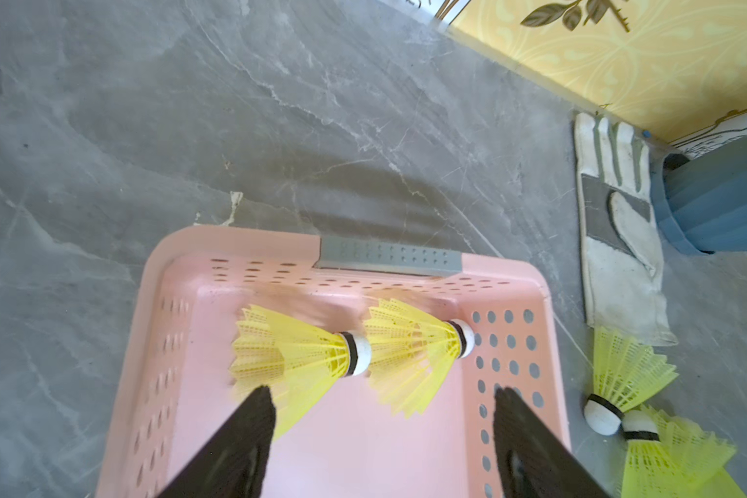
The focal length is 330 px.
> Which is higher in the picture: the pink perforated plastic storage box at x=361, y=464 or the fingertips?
the fingertips
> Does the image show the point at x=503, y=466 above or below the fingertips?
below
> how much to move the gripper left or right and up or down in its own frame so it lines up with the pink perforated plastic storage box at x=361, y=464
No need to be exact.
left by 1 cm, down by 14 cm
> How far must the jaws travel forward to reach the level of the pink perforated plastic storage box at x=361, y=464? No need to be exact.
about 6 cm
